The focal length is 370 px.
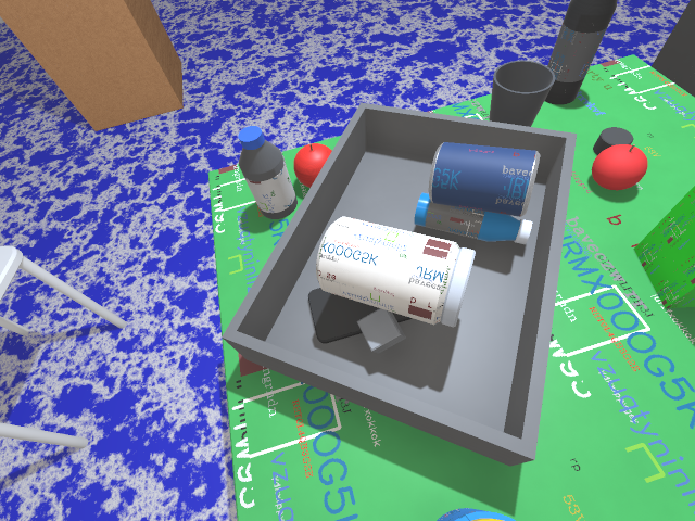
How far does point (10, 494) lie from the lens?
3.419 feet

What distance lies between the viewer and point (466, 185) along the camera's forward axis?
1.340 ft

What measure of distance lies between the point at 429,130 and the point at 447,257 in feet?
0.935

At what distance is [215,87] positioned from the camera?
81.62 inches

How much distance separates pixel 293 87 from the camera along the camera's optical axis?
1984 mm

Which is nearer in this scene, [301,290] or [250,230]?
[301,290]

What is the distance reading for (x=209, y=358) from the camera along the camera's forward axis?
3.921 feet

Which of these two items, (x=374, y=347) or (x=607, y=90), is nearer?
(x=374, y=347)

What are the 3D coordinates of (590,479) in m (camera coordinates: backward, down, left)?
(-0.337, 0.202, -0.224)

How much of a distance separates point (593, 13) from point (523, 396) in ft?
1.724

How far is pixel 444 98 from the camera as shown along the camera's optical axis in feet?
5.855

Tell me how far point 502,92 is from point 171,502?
1.220 m

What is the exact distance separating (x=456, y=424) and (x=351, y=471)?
12.6cm

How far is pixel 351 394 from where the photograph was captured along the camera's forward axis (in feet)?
1.178

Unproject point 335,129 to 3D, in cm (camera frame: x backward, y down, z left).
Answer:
(-175.1, -62.7, 6.0)

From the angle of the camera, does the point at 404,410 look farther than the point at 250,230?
No

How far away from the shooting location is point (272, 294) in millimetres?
428
